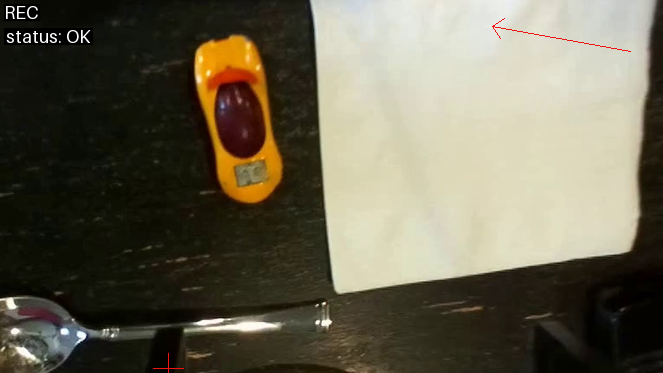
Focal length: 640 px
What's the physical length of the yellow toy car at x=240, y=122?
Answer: It measures roughly 74 mm.
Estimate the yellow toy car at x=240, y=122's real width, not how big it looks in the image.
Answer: Looks like 28 mm.
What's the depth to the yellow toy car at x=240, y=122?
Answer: That's 284 mm.
